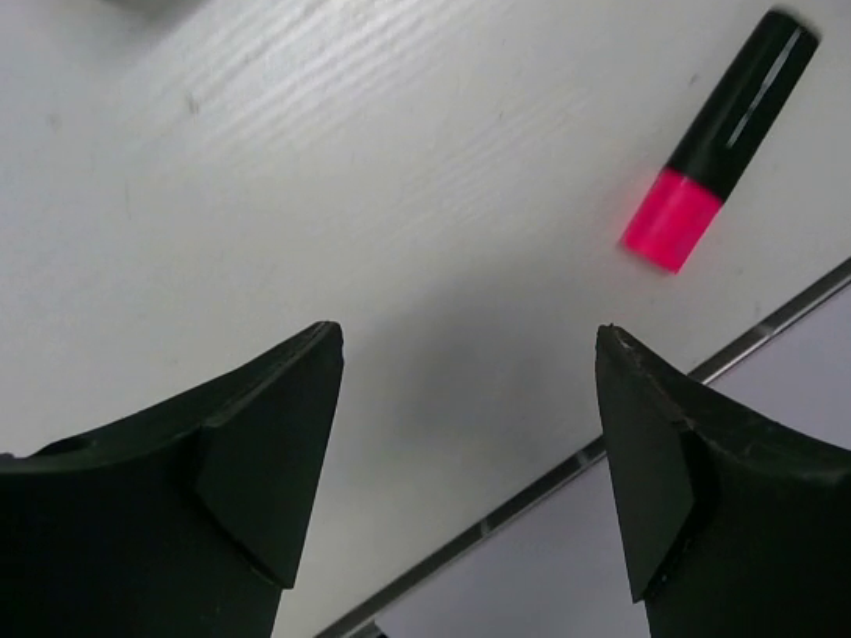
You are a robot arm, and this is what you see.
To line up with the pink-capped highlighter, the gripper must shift right.
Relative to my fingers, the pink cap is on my right.
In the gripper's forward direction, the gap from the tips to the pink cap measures 8 cm.
